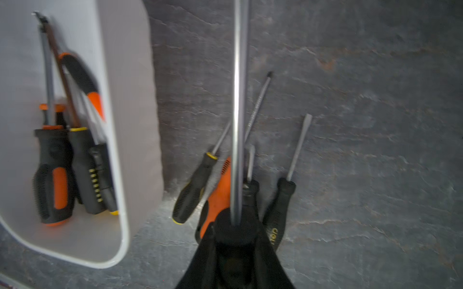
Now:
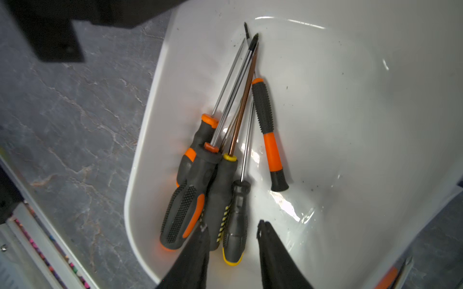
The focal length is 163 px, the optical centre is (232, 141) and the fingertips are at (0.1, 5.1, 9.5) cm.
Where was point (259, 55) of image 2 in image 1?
[57, 34]
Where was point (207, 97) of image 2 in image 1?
[41, 88]
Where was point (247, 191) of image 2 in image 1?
[100, 149]
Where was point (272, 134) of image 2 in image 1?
[95, 94]
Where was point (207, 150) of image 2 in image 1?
[44, 130]
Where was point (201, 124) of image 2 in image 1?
[43, 113]
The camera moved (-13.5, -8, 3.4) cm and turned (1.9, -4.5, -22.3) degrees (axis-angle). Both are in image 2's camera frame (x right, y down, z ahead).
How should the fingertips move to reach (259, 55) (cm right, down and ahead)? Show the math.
In image 1: (57, 34)
Lens distortion: small
Corrected for the turn = (57, 34) rotated by (-1.9, 4.5, 22.3) degrees = (132, -2)
Shift in x = 132 − 259 = -127 px
Pixels from centre = 132 − 232 = -100 px
Depth = (focal length × move right − pixels from centre × move ahead) / shift = (163 × (-13.5) − (-100) × 3.4) / (-127) = (-2200.5 − (-340)) / (-127) = -1860.5 / (-127) = 14.6 cm
Right of the camera ≈ 2.4 cm
Down from the camera ≈ -7.1 cm
Offset = (right, down, depth) − fingertips = (2.4, -7.1, 14.6) − (0.1, 5.1, 9.5) = (2.3, -12.2, 5.1) cm
Between the fingers? no
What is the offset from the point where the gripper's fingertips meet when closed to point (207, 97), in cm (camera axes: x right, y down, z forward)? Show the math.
In image 1: (41, 88)
Lens distortion: small
Corrected for the turn = (41, 88) rotated by (-1.9, 4.5, 22.3) degrees = (100, 38)
Shift in x = 100 − 207 = -107 px
Pixels from centre = 100 − 232 = -132 px
Depth = (focal length × move right − pixels from centre × move ahead) / shift = (163 × (-13.5) − (-132) × 3.4) / (-107) = (-2200.5 − (-448.8)) / (-107) = -1751.7 / (-107) = 16.4 cm
Right of the camera ≈ -2.5 cm
Down from the camera ≈ -4.1 cm
Offset = (right, down, depth) − fingertips = (-2.5, -4.1, 16.4) − (0.1, 5.1, 9.5) = (-2.6, -9.2, 6.9) cm
Between the fingers? no
